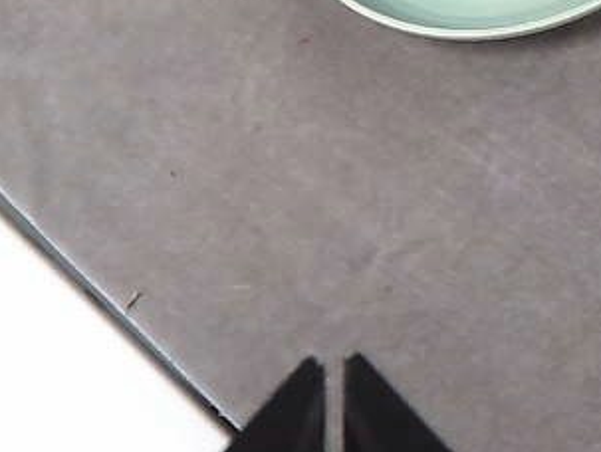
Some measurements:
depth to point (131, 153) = 422 millimetres
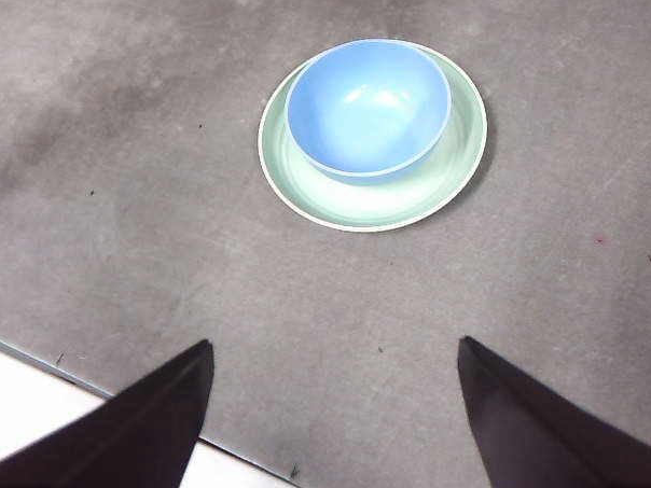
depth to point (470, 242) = 398 millimetres
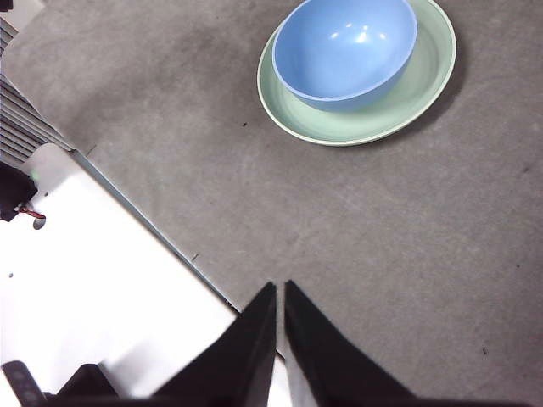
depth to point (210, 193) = 414 millimetres
